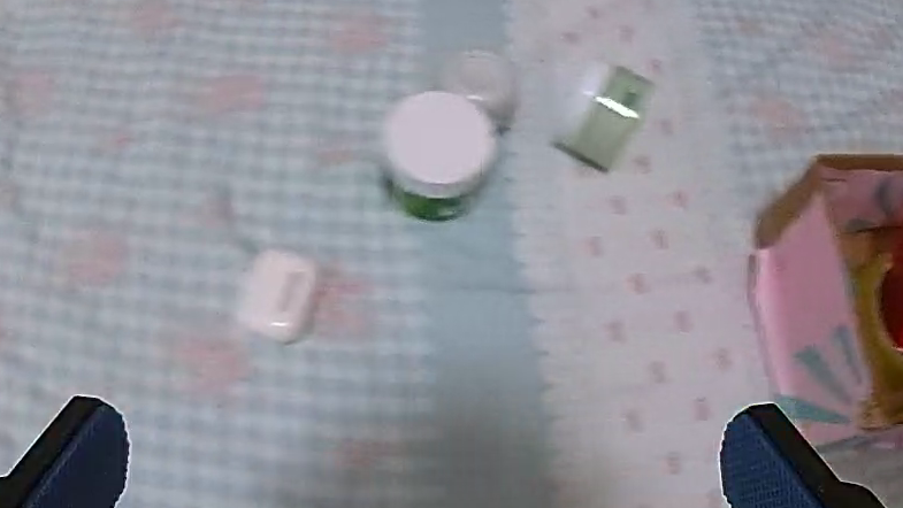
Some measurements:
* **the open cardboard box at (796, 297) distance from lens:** 43.3 cm.
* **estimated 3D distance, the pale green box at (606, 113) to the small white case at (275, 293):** 25.6 cm.
